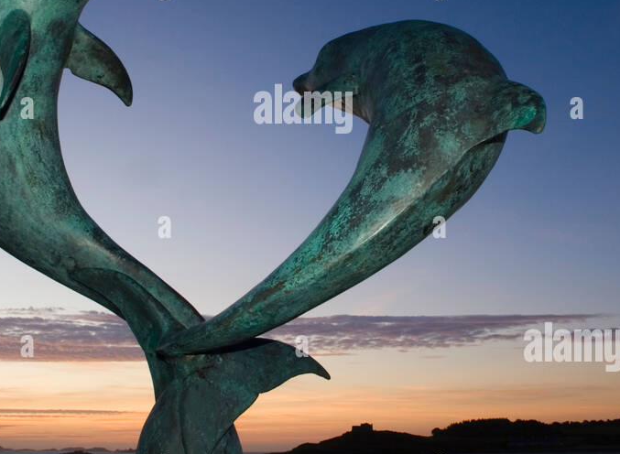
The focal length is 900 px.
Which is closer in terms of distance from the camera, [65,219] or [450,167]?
[450,167]

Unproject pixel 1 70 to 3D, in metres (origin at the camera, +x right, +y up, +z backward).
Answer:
(-2.59, 1.31, -7.44)

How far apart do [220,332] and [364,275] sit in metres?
1.20

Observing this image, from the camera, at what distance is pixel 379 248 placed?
6.71 metres

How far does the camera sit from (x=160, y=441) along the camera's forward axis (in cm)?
751

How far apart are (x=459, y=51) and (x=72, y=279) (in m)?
3.90

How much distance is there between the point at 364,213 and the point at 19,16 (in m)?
3.36

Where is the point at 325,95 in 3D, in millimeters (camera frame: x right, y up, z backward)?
(145, 1207, -8179)

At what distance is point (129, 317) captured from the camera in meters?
7.97

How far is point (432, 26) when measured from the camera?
7.33m

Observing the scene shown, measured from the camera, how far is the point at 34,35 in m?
7.61

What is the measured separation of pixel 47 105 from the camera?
25.9ft

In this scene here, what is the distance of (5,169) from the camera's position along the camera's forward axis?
25.1ft

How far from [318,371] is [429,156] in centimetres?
235

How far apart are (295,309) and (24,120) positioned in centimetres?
296

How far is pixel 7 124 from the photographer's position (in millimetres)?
7591

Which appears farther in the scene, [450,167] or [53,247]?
[53,247]

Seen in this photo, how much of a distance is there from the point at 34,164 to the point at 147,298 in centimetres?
153

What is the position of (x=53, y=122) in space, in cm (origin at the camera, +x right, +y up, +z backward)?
(-230, 94, -797)

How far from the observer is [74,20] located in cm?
795
